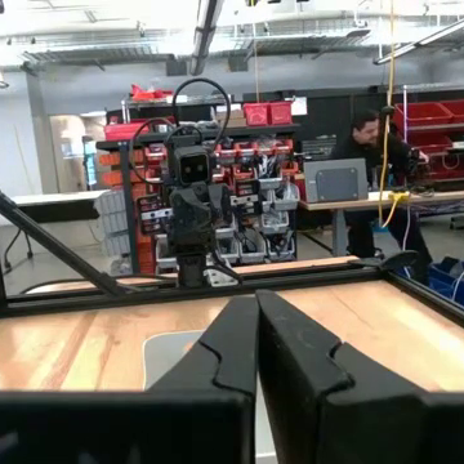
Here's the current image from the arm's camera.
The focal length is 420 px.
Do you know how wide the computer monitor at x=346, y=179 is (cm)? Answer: Roughly 22.4 cm
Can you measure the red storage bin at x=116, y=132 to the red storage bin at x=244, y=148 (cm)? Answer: Roughly 81.0 cm
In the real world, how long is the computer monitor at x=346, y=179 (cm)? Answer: Roughly 33.1 cm
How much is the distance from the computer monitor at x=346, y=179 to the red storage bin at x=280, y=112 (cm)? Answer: Roughly 52.6 cm
